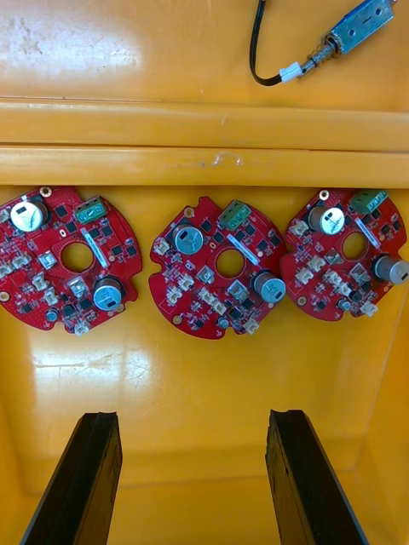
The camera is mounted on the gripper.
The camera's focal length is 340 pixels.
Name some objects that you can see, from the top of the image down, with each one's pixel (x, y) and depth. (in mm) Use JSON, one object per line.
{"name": "yellow plastic bin", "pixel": [151, 108], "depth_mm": 129}
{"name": "red circuit board", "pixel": [384, 231], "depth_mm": 221}
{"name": "red circuit board", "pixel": [262, 244], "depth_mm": 215}
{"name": "red circuit board", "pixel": [27, 292], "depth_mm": 205}

